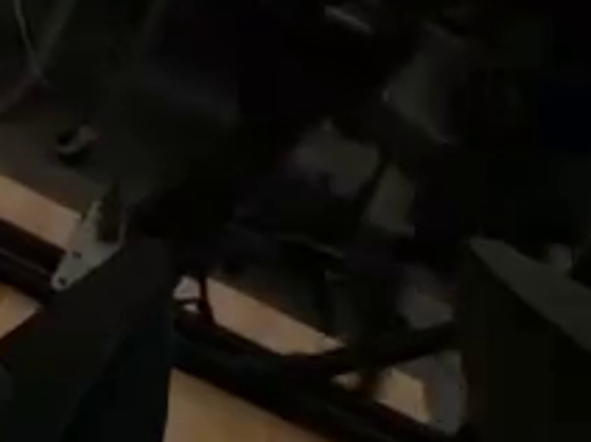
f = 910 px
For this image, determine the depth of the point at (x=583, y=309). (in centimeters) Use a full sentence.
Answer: From where the picture was taken, the point at (x=583, y=309) is about 9 centimeters away.
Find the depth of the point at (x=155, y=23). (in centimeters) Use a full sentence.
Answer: The estimated depth of the point at (x=155, y=23) from the camera is 303 centimeters.
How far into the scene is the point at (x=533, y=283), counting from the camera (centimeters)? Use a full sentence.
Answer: From the viewpoint of this photo, the point at (x=533, y=283) is 9 centimeters away.
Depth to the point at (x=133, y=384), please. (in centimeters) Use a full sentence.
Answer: From the viewpoint of this photo, the point at (x=133, y=384) is 8 centimeters away.
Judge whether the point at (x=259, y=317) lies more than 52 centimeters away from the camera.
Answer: Yes.
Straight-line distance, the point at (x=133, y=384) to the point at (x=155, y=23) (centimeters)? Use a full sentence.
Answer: Measured in 3D, the distance from the point at (x=133, y=384) to the point at (x=155, y=23) is 306 centimeters.
